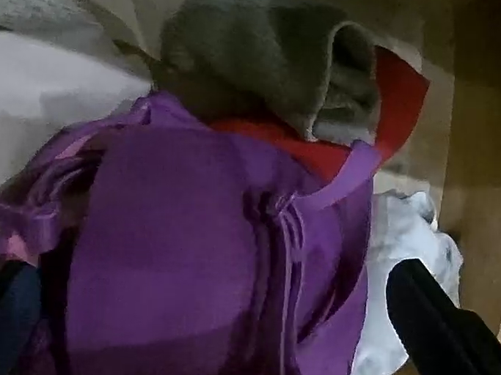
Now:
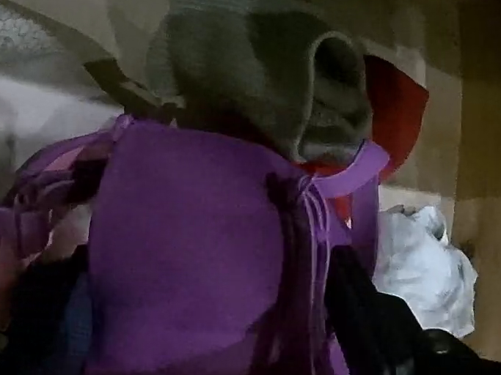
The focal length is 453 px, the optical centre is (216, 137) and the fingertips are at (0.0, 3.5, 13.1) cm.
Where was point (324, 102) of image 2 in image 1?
[338, 85]
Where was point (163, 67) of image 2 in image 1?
[179, 47]
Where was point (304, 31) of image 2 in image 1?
[321, 19]
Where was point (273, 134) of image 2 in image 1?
[286, 114]
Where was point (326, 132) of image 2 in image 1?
[338, 113]
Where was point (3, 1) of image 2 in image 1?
out of view
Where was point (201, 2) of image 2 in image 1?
out of view
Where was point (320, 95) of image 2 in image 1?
[334, 79]
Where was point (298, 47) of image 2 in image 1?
[316, 34]
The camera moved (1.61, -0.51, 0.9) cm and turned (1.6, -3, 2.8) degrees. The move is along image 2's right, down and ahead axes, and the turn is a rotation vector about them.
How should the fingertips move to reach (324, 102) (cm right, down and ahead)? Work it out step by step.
Same point in image 1: (338, 85)
Lens distortion: small
With the camera's turn undone = (338, 85) rotated by (-1.6, 3, -2.8) degrees = (361, 91)
Disparity in x = 361 - 324 = 37 px
Pixels from centre = 361 - 216 = 145 px
Depth = (focal length × move right - pixels from centre × move ahead) / disparity = (453 × 1.61 - 145 × 0.9) / 37 = (729.33 - 130.5) / 37 = 598.83 / 37 = 16.2 cm
Right of the camera = (x - centre x) × depth / focal length = (324 - 216) × 16.2 / 453 = 3.9 cm
Down from the camera = (y - centre y) × depth / focal length = (102 - 137) × 16.2 / 453 = -1.3 cm
Offset = (right, down, depth) - fingertips = (3.9, -1.3, 16.2) - (0.0, 3.5, 13.1) = (3.9, -4.8, 3.1) cm
Would closing now pinch that exact spot? no
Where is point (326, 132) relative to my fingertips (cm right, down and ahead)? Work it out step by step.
Same point in image 1: (338, 113)
Lens distortion: small
With the camera's turn undone = (338, 113) rotated by (-1.6, 3, -2.8) degrees = (363, 119)
Disparity in x = 363 - 326 = 37 px
Pixels from centre = 363 - 216 = 147 px
Depth = (focal length × move right - pixels from centre × move ahead) / disparity = (453 × 1.61 - 147 × 0.9) / 37 = (729.33 - 132.3) / 37 = 597.03 / 37 = 16.1 cm
Right of the camera = (x - centre x) × depth / focal length = (326 - 216) × 16.1 / 453 = 3.9 cm
Down from the camera = (y - centre y) × depth / focal length = (132 - 137) × 16.1 / 453 = -0.2 cm
Offset = (right, down, depth) - fingertips = (3.9, -0.2, 16.1) - (0.0, 3.5, 13.1) = (3.9, -3.7, 3.0) cm
Would closing now pinch that exact spot? no
